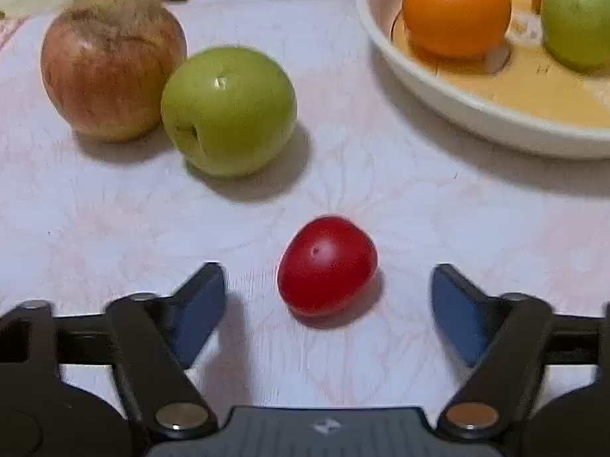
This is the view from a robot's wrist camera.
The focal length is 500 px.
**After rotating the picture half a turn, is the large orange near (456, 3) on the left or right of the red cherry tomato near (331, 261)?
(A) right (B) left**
B

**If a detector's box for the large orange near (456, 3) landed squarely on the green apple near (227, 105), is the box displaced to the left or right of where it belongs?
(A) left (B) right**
A

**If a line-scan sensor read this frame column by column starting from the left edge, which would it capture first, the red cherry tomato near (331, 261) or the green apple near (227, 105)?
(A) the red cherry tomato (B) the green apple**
B

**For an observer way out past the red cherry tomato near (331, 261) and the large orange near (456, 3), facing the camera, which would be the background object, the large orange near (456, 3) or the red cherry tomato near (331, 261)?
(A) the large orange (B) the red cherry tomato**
B

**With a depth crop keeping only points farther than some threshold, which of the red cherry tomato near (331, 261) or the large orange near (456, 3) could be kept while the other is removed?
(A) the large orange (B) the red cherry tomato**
A

